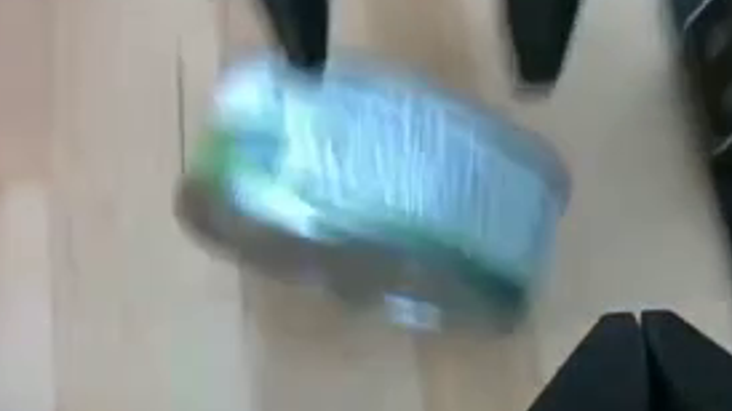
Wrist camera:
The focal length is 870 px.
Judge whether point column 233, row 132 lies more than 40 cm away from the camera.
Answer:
No.
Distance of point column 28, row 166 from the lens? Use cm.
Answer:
25.4 cm.
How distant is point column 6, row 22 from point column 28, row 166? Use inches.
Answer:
1.7 in.
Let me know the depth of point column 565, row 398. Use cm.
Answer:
7.7 cm.
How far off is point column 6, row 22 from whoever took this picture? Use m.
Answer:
0.266 m.
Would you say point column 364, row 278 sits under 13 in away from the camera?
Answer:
Yes.
